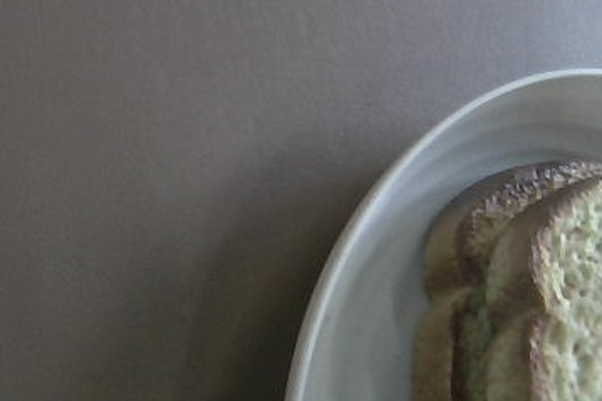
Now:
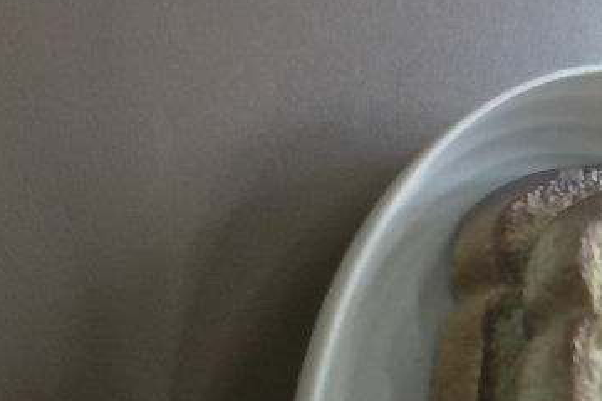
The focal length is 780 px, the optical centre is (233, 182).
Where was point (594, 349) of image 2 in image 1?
[548, 345]
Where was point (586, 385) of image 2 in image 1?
[542, 378]
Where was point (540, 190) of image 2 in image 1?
[497, 195]
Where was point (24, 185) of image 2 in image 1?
[34, 244]
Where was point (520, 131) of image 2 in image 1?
[479, 139]
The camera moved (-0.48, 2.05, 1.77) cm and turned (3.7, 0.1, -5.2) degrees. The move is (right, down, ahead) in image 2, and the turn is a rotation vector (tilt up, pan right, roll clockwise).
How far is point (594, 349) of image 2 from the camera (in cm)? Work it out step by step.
In image 1: (548, 345)
Lens distortion: small
Without the rotation = (548, 345) rotated by (-3.7, -0.1, 5.2) degrees = (533, 427)
Disparity in y = 427 - 349 = 78 px
Pixels from centre = 427 - 182 = 245 px
Depth = (focal length * move down - pixels from centre * move ahead) / disparity = (780 * 2.05 - 245 * 1.77) / 78 = (1599 - 433.65) / 78 = 1165.35 / 78 = 14.9 cm
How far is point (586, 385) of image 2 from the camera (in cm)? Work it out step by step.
In image 1: (542, 378)
Lens distortion: small
Without the rotation = (542, 378) rotated by (-3.7, -0.1, 5.2) degrees = (525, 460)
Disparity in y = 460 - 385 = 75 px
Pixels from centre = 460 - 182 = 278 px
Depth = (focal length * move down - pixels from centre * move ahead) / disparity = (780 * 2.05 - 278 * 1.77) / 75 = (1599 - 492.06) / 75 = 1106.94 / 75 = 14.8 cm
